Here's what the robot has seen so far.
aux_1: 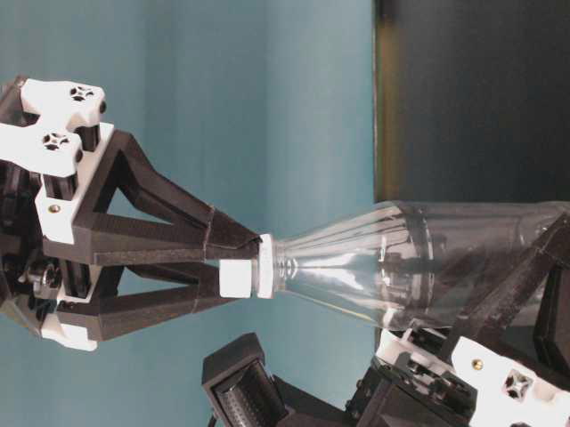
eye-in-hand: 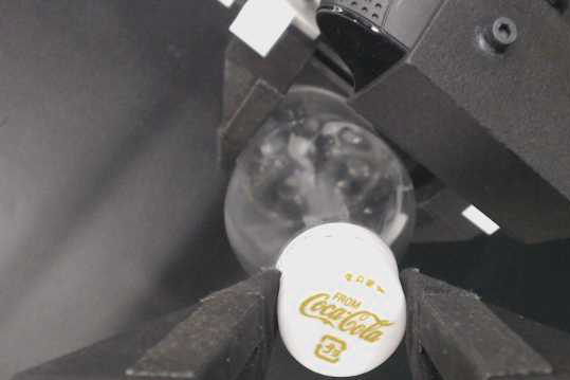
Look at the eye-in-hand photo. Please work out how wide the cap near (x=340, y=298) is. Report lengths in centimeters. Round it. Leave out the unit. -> 3
